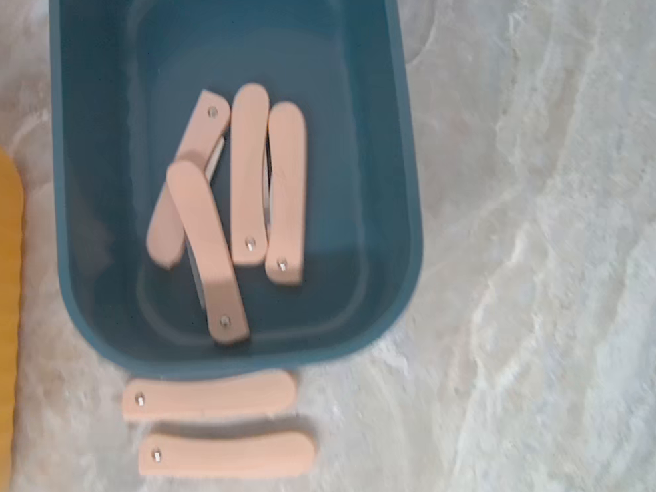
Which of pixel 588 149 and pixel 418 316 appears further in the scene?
pixel 588 149

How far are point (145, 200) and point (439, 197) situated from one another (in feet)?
0.584

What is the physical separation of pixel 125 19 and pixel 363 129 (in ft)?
0.525

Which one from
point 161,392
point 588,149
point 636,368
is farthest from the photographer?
point 588,149

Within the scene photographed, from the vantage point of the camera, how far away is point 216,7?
0.970 feet

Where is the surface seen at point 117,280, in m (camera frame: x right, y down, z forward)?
(-0.116, 0.018, 0.236)

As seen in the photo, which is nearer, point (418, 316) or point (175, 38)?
point (418, 316)

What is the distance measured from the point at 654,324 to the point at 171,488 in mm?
292

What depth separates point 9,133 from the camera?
280mm

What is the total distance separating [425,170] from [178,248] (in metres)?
0.154

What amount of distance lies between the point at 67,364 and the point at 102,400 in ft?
0.098

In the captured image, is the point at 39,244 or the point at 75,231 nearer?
the point at 75,231

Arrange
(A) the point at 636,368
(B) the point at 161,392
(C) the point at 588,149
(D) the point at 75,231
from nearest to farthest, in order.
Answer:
(D) the point at 75,231
(B) the point at 161,392
(A) the point at 636,368
(C) the point at 588,149

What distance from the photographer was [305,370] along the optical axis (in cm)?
25.8

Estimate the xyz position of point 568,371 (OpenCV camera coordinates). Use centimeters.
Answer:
(13.6, 6.8, 26.4)

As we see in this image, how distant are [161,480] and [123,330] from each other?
0.287 ft

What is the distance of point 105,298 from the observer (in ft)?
0.721

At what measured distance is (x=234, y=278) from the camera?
25.5cm

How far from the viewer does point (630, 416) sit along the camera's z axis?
26.0cm

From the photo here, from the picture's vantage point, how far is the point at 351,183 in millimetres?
277

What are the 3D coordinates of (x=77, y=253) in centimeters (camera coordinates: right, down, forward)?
(-12.0, 0.4, 20.5)

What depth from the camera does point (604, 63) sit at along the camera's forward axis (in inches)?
11.89

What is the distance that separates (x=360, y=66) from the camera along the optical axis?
0.279m
